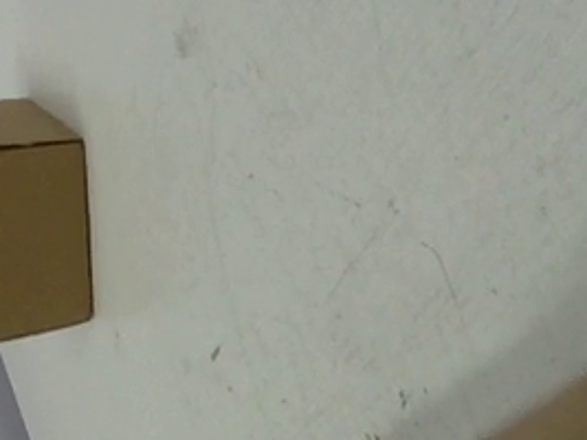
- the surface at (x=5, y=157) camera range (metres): 0.441
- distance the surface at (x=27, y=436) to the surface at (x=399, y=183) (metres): 0.622
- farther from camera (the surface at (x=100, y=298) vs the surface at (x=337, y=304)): surface at (x=100, y=298)
